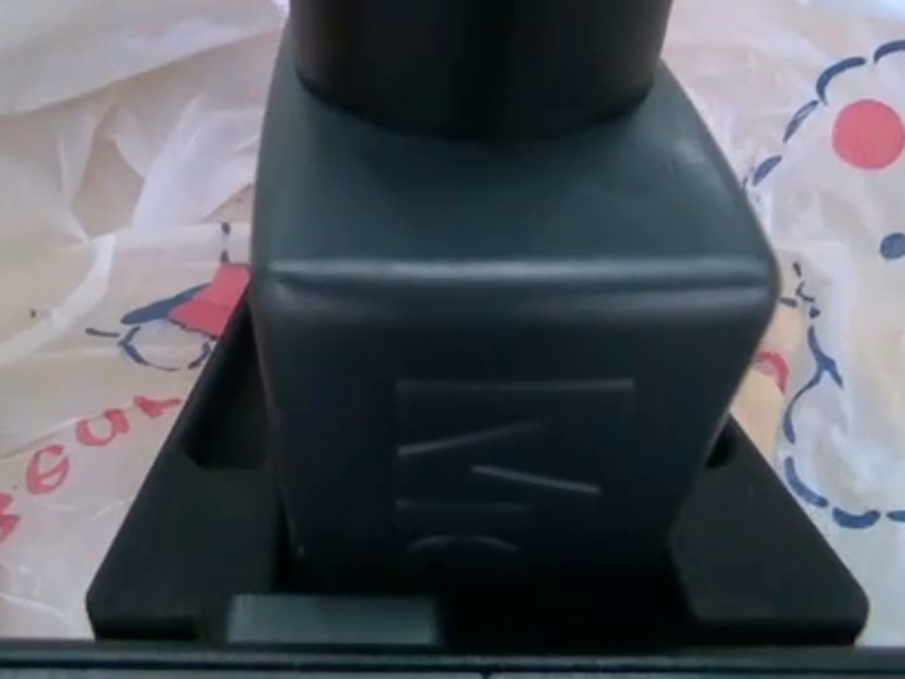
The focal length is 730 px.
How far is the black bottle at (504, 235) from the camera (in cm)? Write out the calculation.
Real size ≈ 3.7 cm
Opposite edges: (253, 235), (761, 235)
Size in the image = 761 - 253 = 508 px
Distance = focal length * real size / size in the image = 730 * 3.7 / 508 = 5.3 cm
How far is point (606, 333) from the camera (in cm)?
5.0
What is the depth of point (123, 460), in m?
0.139
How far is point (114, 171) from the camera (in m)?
0.209
